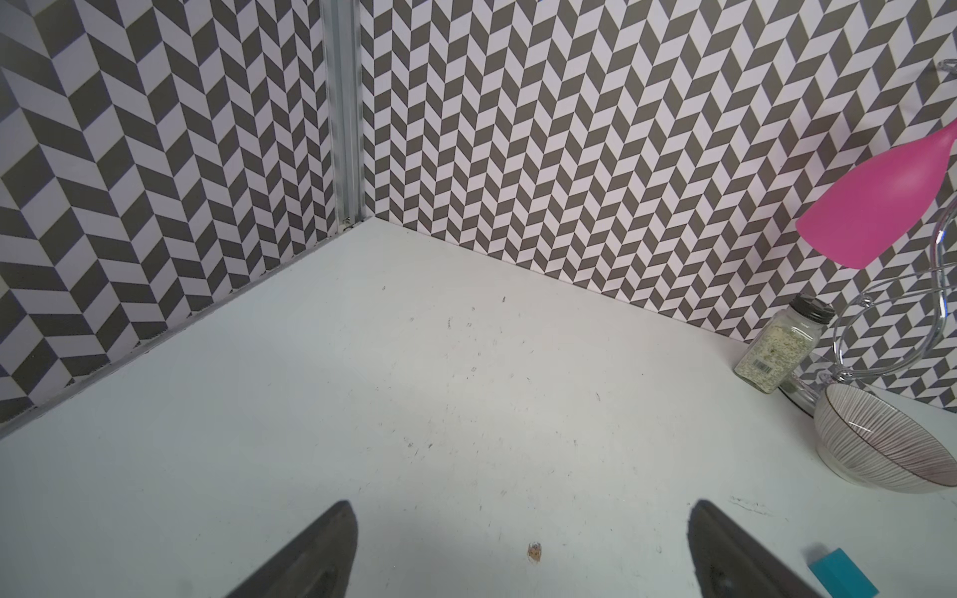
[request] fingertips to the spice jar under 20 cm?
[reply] no
